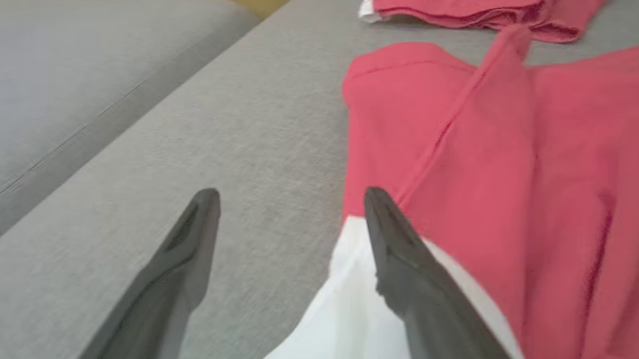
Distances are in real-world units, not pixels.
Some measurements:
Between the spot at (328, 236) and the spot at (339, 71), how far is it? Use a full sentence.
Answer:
Taking depth into account, the spot at (339, 71) and the spot at (328, 236) are 15.0 centimeters apart.
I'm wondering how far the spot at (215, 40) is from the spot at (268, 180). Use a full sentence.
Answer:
As the crow flies, the spot at (268, 180) to the spot at (215, 40) is 38.4 centimeters.
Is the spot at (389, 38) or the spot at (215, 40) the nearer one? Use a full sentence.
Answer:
Looking at the spot at (389, 38) and the spot at (215, 40), the camera sits closer to the spot at (389, 38).
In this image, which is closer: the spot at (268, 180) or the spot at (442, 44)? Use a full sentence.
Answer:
Between the spot at (268, 180) and the spot at (442, 44), the one more in the foreground is the spot at (268, 180).
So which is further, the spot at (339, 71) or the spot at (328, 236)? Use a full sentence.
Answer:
Comparing the spot at (339, 71) with the spot at (328, 236), the object at greater depth is the spot at (339, 71).
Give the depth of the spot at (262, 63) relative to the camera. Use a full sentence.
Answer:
The range from the camera to the spot at (262, 63) is 32.2 centimeters.
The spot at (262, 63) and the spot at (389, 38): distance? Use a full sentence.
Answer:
As the crow flies, the spot at (262, 63) to the spot at (389, 38) is 11.0 centimeters.
